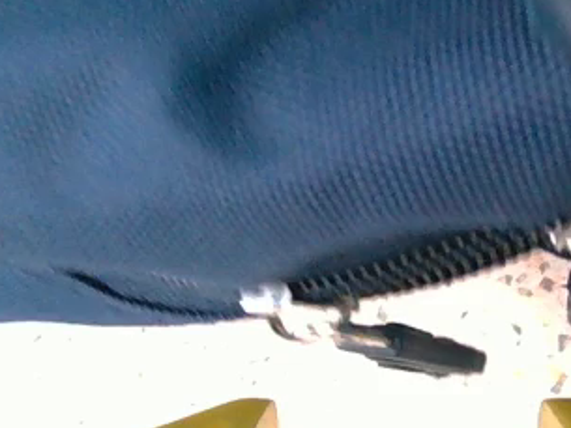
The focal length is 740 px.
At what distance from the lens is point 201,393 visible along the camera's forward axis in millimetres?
201

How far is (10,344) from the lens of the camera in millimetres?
252

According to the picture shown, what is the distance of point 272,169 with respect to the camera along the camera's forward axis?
2.84 inches

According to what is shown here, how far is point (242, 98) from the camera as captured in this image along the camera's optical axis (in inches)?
2.82

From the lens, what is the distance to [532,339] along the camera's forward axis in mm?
152

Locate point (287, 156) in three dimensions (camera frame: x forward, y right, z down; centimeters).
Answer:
(7.1, 0.0, -0.6)

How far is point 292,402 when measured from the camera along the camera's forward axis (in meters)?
0.184

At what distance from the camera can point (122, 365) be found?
221 millimetres

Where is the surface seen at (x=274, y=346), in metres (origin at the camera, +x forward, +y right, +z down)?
(0.191, -0.002, 0.034)

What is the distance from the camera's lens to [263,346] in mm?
193

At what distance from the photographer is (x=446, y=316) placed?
0.540 feet

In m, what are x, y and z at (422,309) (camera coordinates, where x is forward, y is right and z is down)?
(0.168, 0.032, 0.022)
